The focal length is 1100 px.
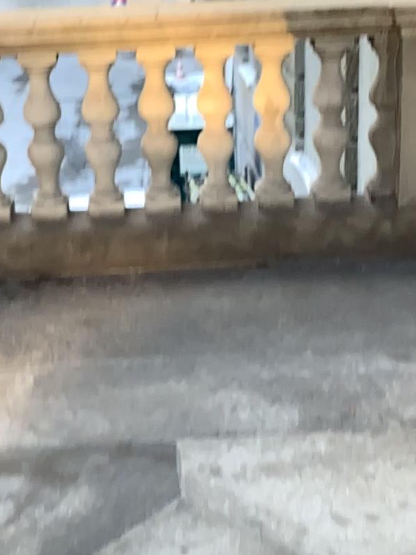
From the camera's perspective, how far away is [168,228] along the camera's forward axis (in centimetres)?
430

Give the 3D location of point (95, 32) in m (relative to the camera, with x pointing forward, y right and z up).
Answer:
(4.10, -0.42, 0.93)

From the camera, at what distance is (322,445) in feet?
10.0

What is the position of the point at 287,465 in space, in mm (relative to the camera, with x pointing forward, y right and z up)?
(2963, 206, -494)

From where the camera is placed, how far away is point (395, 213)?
433 centimetres

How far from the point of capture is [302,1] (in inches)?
161

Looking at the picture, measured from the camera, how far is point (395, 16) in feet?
13.1

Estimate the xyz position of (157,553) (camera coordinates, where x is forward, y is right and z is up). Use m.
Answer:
(2.63, -0.12, -0.64)

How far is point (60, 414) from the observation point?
3.27 metres

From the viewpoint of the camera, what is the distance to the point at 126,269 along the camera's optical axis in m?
4.29

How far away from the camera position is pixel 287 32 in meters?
4.09

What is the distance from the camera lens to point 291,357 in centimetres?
359

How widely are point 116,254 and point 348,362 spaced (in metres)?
1.15
